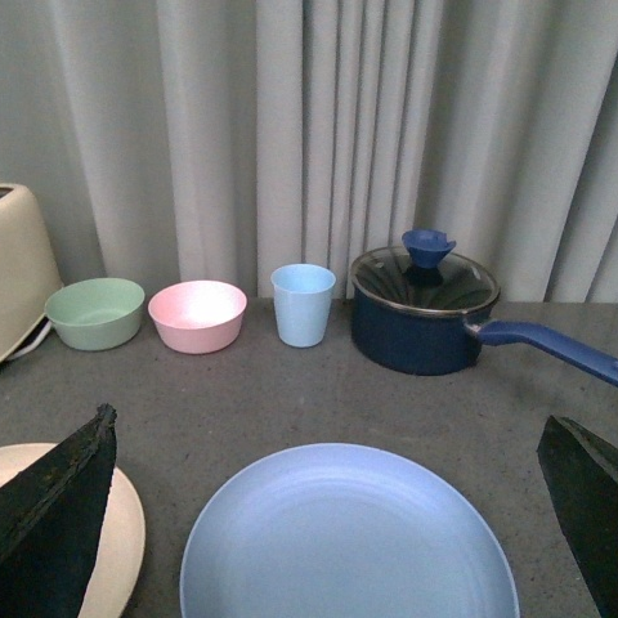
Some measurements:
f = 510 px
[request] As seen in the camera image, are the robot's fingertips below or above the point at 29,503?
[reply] above
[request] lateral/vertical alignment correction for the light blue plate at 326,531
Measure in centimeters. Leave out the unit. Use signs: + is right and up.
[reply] (+2.5, -27.2)
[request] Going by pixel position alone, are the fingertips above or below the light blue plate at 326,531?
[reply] above
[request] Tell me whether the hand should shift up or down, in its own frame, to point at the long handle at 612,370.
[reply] down
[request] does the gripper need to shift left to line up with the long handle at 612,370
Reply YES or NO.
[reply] NO
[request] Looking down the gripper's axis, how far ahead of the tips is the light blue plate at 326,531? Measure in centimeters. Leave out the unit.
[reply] 18.2
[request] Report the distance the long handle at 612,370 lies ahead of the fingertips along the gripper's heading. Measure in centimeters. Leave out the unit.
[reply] 27.5
